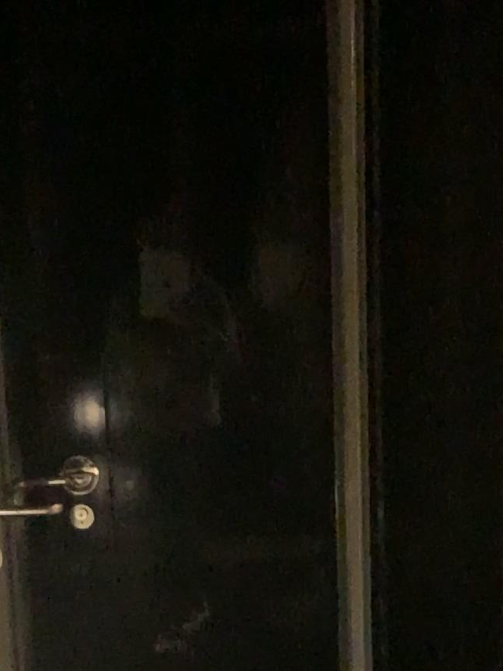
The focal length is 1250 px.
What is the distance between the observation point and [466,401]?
2.42m

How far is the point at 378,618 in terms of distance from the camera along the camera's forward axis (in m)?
2.43

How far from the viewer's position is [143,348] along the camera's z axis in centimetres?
242

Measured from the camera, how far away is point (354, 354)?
2261mm

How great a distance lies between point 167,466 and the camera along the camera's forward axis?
2459 mm

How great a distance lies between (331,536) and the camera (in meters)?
2.29
